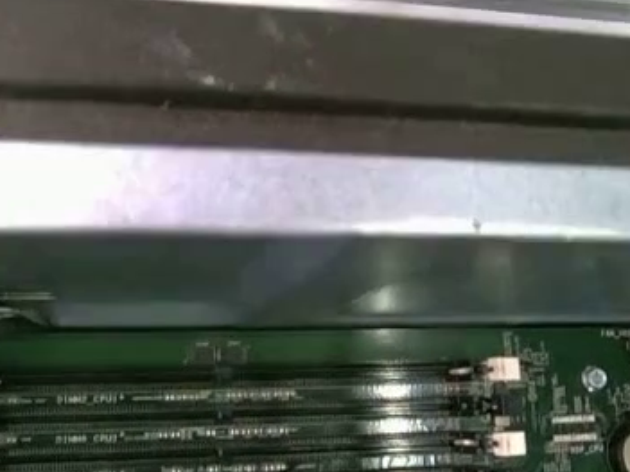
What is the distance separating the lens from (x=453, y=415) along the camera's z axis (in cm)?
20.9

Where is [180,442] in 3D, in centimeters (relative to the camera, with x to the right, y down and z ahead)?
(-3.7, 5.6, 18.9)

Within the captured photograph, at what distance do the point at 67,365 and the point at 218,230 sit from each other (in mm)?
149

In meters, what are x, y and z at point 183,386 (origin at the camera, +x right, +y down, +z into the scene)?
(-0.036, 0.042, 0.193)

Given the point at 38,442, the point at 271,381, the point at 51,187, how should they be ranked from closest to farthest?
the point at 51,187, the point at 38,442, the point at 271,381

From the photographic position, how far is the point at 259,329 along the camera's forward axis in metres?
0.196

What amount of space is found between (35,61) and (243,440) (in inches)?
6.21

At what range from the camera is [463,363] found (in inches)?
8.40

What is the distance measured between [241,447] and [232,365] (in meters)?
0.023

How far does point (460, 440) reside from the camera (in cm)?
20.6

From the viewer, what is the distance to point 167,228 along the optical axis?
53mm

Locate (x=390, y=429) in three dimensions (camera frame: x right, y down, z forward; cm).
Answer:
(2.2, 5.6, 20.5)

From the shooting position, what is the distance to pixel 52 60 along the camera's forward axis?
0.052 meters

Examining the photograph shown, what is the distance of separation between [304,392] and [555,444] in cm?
8.1

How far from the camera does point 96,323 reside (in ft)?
0.593

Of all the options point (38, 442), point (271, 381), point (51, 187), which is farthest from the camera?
point (271, 381)

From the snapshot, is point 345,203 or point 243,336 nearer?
point 345,203

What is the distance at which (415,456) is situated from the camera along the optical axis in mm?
204

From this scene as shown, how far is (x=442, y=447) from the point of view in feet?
0.677

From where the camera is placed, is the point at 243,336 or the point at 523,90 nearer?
the point at 523,90

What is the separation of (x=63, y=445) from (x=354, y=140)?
0.507 feet

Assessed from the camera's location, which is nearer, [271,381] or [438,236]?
[438,236]
